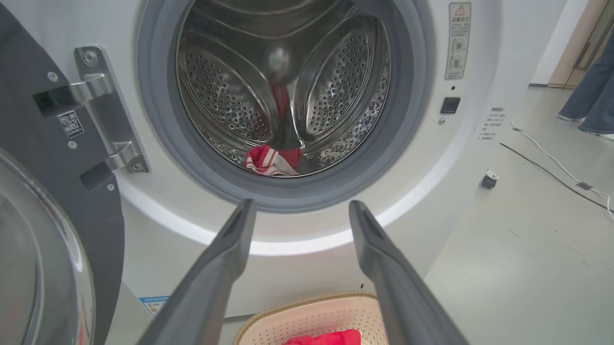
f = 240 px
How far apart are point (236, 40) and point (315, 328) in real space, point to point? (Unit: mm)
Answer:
I'd say 598 mm.
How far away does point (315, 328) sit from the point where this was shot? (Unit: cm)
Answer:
About 40.8 cm from the camera.
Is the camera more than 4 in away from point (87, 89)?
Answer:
Yes.
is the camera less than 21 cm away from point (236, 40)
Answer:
No.
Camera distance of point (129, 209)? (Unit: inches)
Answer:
Depth: 11.1 in.
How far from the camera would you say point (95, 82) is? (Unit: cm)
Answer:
That's 20.4 cm.
